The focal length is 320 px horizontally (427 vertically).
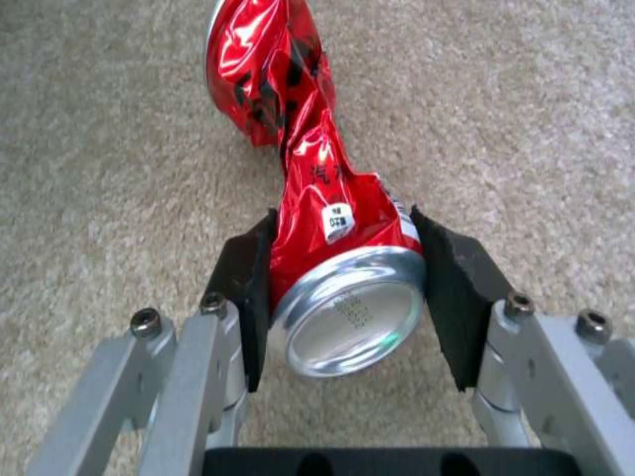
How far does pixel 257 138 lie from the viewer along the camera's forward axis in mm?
140

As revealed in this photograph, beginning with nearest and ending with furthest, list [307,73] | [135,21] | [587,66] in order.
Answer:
[307,73] → [587,66] → [135,21]

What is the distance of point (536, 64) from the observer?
15.7 cm

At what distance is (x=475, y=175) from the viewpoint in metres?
0.146

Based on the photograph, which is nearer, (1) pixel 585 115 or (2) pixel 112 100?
(1) pixel 585 115

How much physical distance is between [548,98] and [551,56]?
0.77 inches

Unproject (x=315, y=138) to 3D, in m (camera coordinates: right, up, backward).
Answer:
(-0.001, 0.027, -0.120)

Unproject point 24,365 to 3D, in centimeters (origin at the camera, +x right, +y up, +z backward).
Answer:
(-13.6, -4.5, -14.8)

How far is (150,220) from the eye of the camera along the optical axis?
0.162m

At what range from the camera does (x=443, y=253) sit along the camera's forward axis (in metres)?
0.101

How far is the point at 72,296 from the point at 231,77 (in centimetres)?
11.7

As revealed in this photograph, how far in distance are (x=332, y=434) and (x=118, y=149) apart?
0.160 meters

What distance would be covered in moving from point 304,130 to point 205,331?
0.230ft

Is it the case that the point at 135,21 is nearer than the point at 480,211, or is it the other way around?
the point at 480,211

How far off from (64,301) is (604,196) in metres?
0.249

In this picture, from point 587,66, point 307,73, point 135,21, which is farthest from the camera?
point 135,21

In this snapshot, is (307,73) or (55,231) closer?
(307,73)

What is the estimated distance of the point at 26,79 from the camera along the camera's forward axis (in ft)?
0.676

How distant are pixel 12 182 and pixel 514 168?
0.872 ft

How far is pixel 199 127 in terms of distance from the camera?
17.5 cm

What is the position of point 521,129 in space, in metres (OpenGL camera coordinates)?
(0.095, 0.038, -0.149)

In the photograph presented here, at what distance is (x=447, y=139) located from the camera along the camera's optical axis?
15.3cm

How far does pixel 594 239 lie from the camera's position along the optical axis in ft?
0.430
